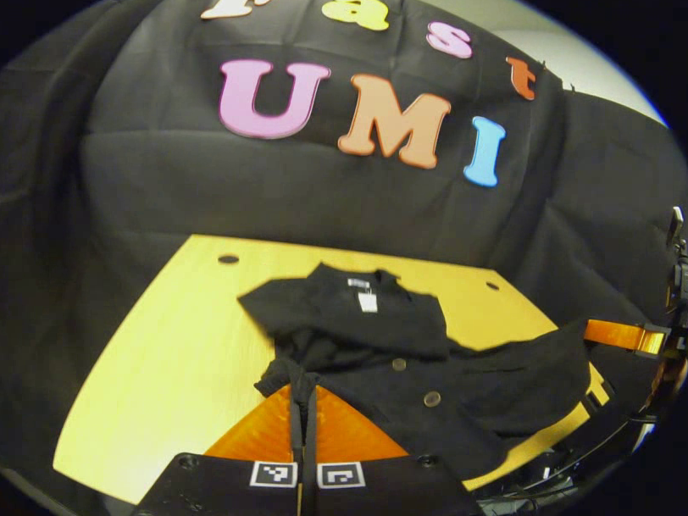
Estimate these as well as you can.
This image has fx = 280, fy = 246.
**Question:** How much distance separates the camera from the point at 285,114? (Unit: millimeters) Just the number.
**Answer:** 623

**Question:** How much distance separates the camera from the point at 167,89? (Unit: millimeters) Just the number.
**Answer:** 492

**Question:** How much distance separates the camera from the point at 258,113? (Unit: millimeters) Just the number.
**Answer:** 607

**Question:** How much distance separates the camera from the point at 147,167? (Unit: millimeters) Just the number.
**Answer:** 566

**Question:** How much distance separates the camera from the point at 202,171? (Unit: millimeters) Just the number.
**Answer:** 626

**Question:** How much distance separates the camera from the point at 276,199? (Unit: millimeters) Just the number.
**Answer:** 717

